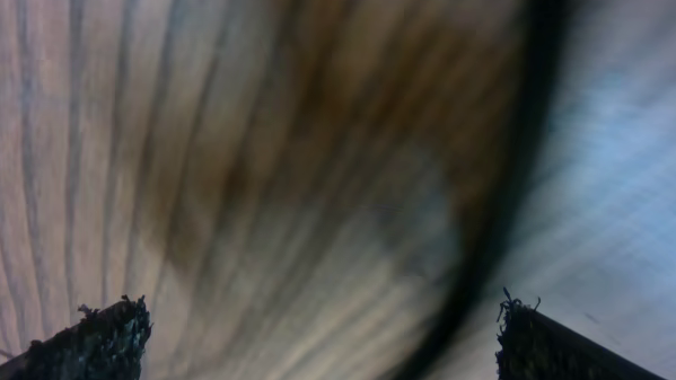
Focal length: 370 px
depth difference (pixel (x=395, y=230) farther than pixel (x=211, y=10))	2.6 centimetres.
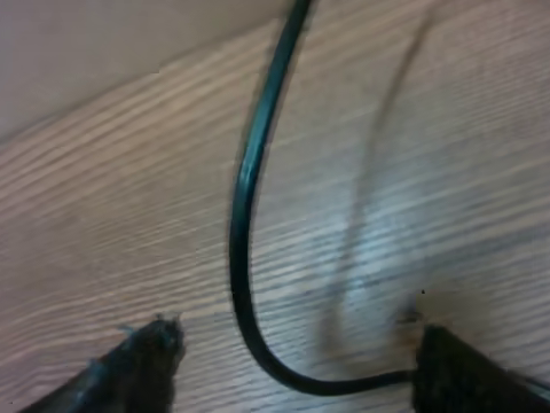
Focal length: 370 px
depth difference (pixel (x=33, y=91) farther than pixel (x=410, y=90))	6.0 centimetres.
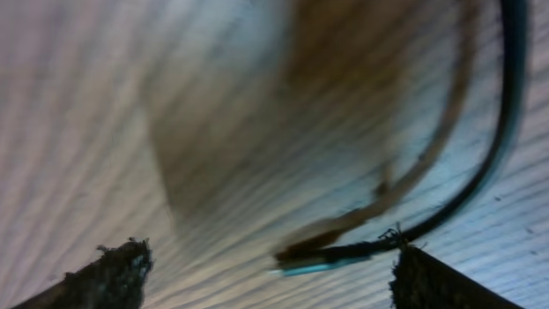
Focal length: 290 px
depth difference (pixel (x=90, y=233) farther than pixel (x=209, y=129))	3.8 centimetres.
